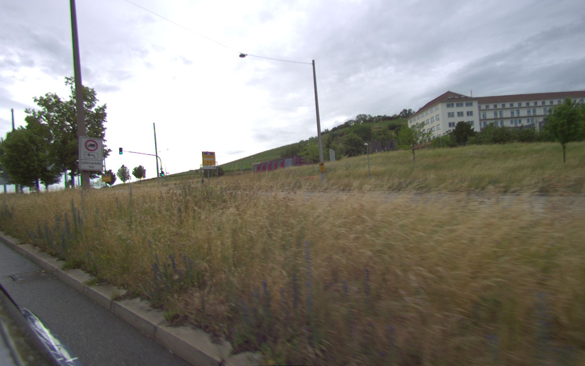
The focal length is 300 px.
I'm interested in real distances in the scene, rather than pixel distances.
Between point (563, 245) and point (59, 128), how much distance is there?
2484 centimetres

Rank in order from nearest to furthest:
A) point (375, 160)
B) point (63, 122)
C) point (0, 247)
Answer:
1. point (0, 247)
2. point (63, 122)
3. point (375, 160)

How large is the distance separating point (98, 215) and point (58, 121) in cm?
1535

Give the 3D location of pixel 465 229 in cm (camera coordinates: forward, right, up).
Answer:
(333, 194, -51)

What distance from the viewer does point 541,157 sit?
91.2 feet

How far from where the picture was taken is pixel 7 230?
923cm

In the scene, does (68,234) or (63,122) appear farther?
(63,122)

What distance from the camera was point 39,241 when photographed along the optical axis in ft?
24.6

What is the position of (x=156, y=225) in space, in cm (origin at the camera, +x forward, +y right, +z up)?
(774, -334, -108)

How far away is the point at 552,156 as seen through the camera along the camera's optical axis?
94.0 ft

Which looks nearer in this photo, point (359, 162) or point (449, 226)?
point (449, 226)

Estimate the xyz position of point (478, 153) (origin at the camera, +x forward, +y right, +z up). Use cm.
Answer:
(3655, 2290, 334)

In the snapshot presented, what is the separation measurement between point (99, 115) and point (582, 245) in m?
25.8

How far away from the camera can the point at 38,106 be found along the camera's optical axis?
19.2m

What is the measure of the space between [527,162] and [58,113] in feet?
121

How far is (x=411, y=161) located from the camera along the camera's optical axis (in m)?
38.4

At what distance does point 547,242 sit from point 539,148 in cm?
3969

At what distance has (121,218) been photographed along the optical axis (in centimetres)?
769

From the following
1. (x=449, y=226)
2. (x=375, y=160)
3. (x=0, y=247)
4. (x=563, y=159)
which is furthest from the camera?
(x=375, y=160)

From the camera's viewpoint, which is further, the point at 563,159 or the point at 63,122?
the point at 563,159

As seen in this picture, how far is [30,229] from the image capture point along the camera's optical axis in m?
8.09

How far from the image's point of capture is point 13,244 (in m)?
7.59

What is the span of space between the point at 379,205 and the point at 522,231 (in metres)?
2.13
